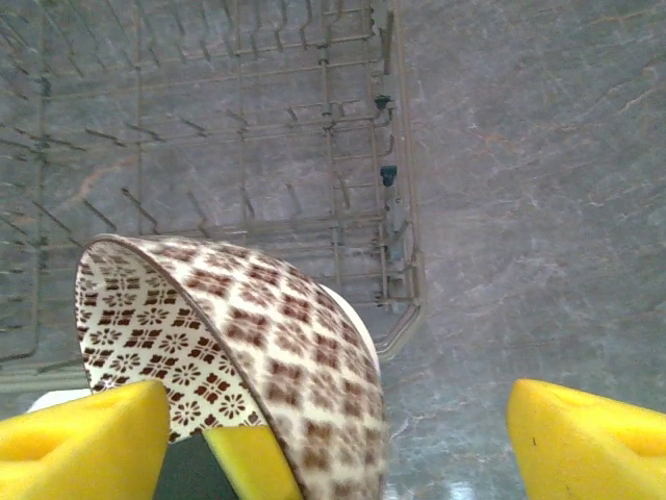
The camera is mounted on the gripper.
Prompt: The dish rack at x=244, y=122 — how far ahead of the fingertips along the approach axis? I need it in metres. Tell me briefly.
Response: Still 0.393 meters.

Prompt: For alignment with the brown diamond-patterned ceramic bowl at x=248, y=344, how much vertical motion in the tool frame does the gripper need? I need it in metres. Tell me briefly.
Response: 0.024 meters up.

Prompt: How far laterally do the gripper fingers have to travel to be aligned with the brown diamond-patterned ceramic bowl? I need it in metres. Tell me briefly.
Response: Approximately 0.017 meters to the left.

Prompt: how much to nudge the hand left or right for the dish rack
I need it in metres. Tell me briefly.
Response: It's 0.103 meters to the left.

